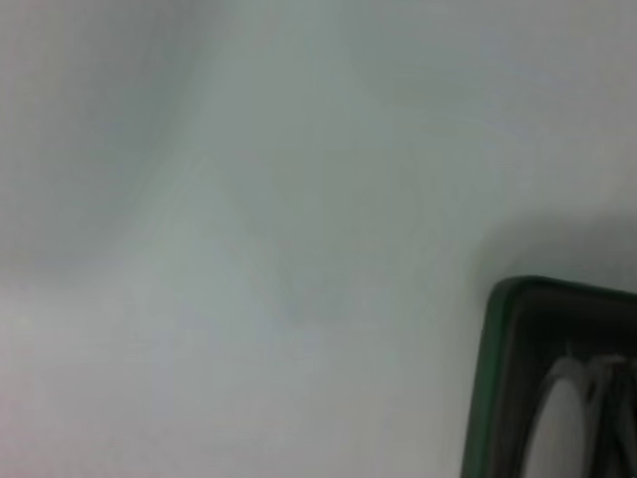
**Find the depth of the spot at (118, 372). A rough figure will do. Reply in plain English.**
It's 25 centimeters away.

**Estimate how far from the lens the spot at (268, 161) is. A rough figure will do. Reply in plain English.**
Maybe 25 centimeters.

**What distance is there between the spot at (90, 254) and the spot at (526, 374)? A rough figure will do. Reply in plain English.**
Just about 13 centimeters.

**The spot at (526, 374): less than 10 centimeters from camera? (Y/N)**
N

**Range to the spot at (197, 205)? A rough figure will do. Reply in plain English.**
Maybe 25 centimeters.

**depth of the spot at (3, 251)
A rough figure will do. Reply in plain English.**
That's 24 centimeters.

